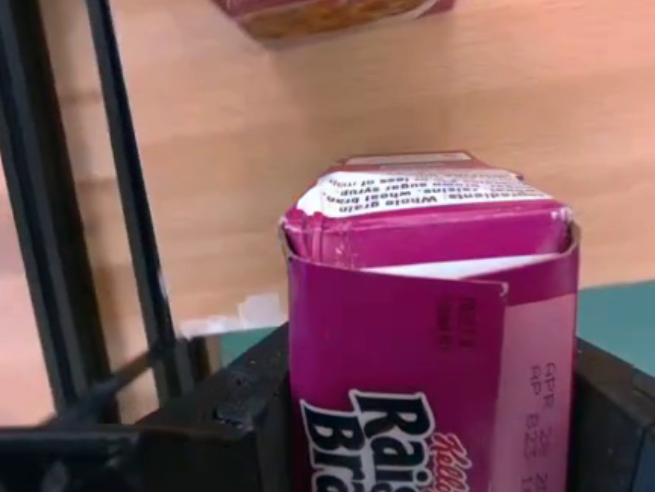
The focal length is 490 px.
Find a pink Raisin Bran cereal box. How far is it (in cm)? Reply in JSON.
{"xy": [426, 343], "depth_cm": 6.3}
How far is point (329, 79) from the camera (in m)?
0.191
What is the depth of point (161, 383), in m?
0.246
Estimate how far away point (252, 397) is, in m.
0.066
